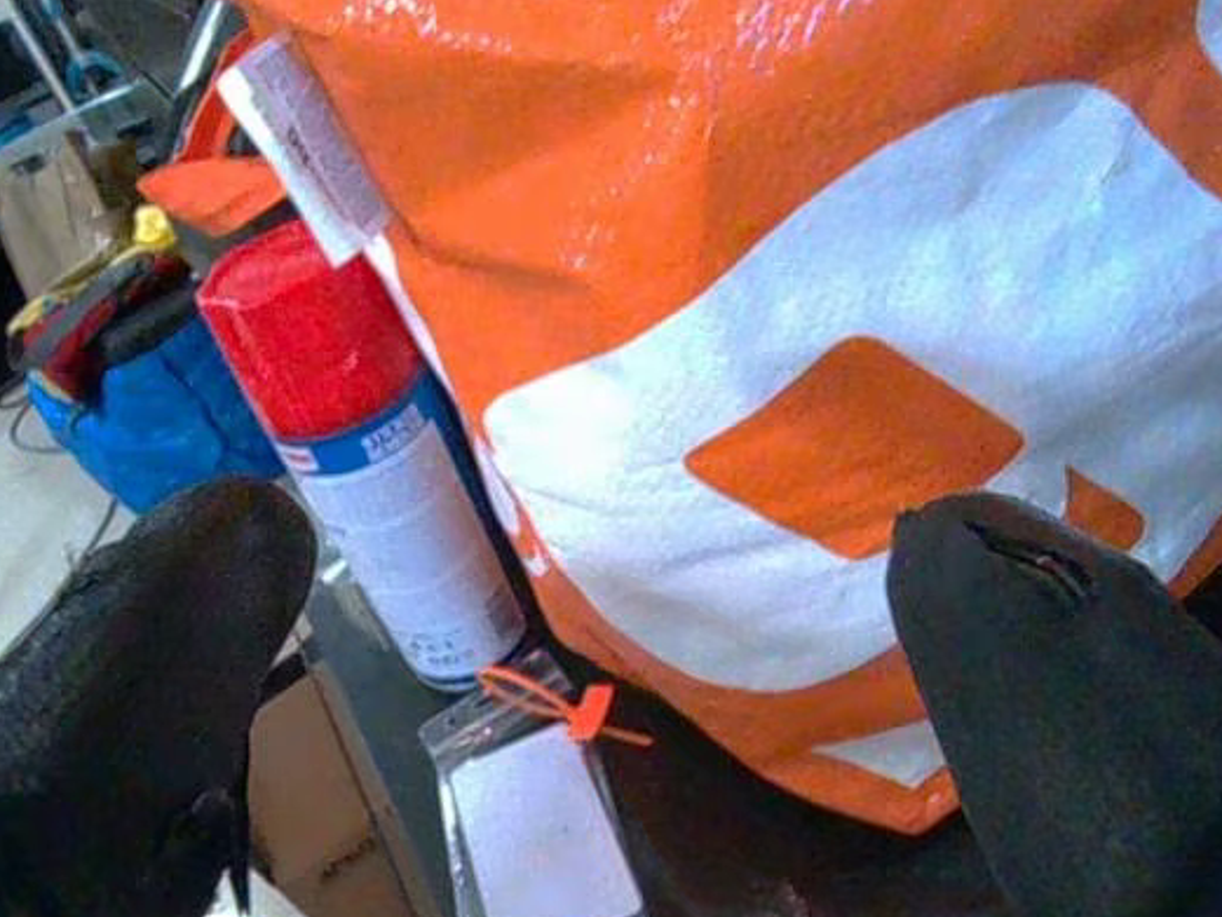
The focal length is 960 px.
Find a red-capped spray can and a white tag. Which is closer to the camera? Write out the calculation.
Red-capped spray can: pixel (336, 381), depth ≈ 26.7 cm
White tag: pixel (273, 94), depth ≈ 18.0 cm
Depths: 18.0 < 26.7
Closer to the camera: white tag
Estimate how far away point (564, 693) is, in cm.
36.8
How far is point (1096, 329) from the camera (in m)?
0.21
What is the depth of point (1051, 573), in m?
0.08
